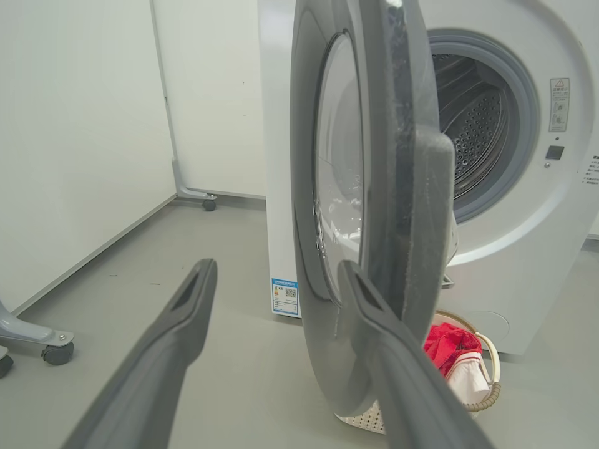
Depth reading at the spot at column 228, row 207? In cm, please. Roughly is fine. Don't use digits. One hundred thirty-seven centimetres.
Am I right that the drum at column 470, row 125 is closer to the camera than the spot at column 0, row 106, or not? Yes.
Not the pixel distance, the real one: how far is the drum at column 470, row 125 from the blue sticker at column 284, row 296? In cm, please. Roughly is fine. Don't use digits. Fifty-one centimetres.
